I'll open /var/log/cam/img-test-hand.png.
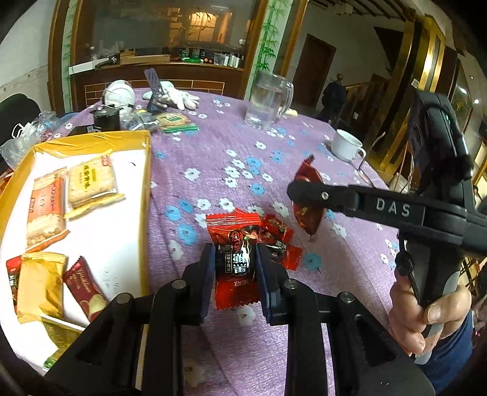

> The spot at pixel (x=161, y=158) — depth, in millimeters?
263
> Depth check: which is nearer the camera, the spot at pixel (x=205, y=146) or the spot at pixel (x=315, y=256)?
spot at pixel (x=315, y=256)
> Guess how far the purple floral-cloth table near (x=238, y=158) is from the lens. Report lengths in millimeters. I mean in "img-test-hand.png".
330
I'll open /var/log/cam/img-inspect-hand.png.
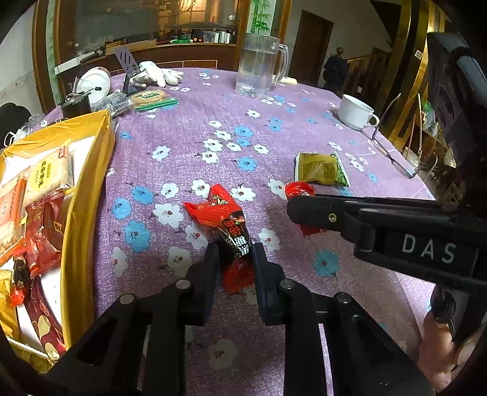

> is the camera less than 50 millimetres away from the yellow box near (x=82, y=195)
No
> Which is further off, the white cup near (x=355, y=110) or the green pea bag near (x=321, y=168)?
white cup
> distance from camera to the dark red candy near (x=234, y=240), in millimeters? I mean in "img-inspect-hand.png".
120
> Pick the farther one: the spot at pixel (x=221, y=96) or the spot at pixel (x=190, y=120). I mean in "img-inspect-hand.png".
spot at pixel (x=221, y=96)
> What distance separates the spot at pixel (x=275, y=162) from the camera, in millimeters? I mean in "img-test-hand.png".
352
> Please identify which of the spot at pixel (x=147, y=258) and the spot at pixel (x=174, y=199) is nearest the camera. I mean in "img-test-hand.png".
spot at pixel (x=147, y=258)
